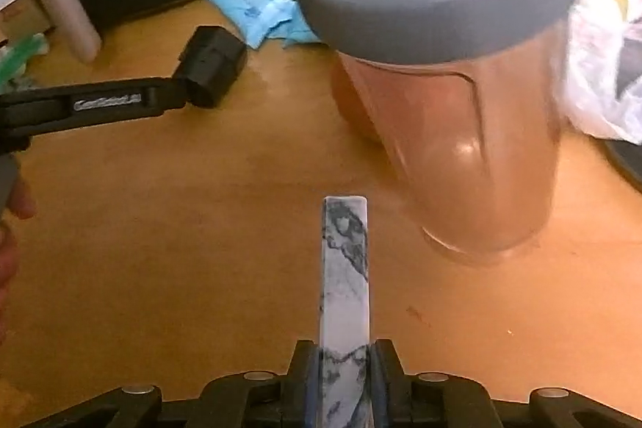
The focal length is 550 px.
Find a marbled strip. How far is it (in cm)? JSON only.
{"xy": [345, 285], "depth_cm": 12.7}
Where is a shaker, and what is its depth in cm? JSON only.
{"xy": [438, 6], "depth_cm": 12.2}
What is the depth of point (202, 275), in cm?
31.6
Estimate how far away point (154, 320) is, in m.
0.311
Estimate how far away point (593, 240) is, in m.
0.257
